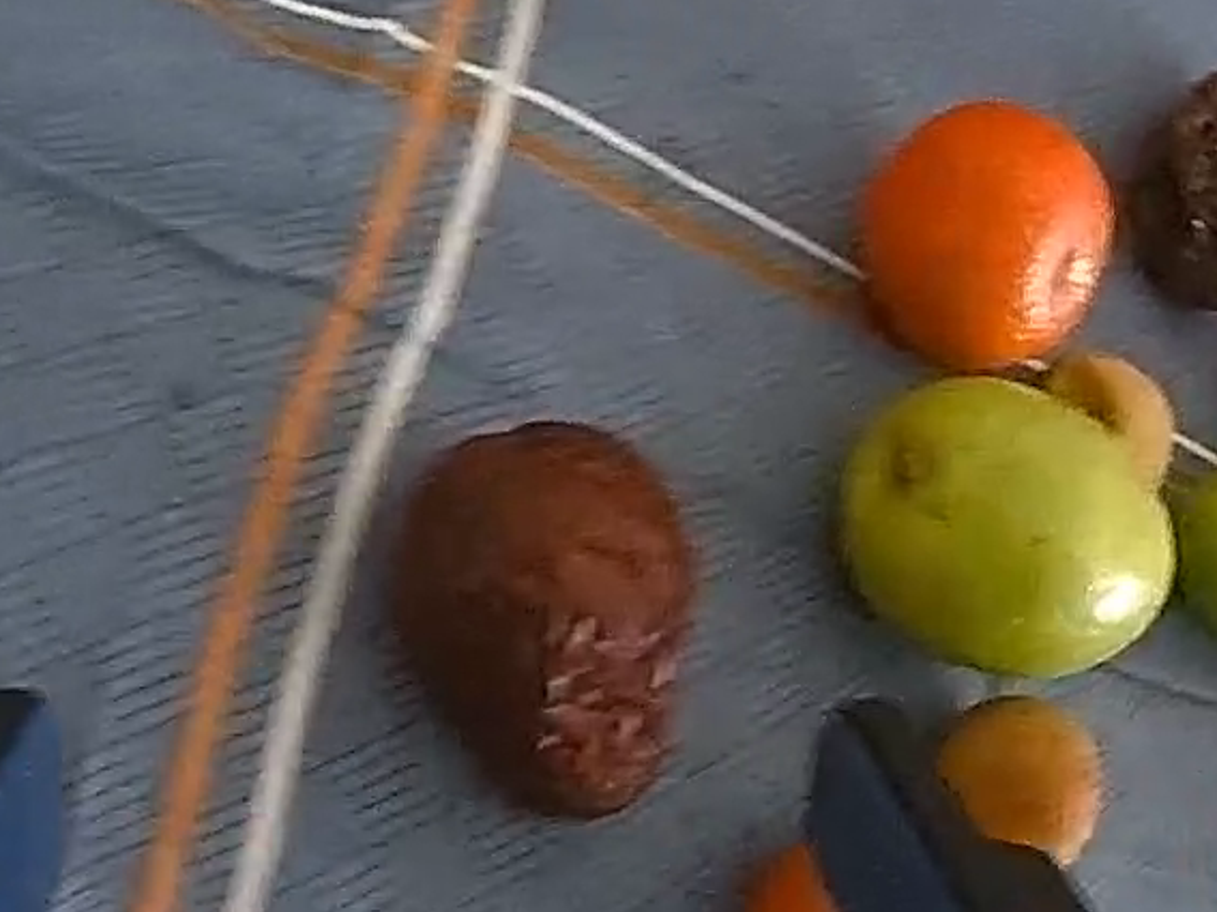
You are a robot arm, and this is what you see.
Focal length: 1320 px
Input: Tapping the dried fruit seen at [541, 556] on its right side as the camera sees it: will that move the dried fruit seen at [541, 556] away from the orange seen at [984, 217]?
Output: Yes.
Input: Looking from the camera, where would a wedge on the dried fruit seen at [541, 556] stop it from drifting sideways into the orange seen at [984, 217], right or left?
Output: Right.
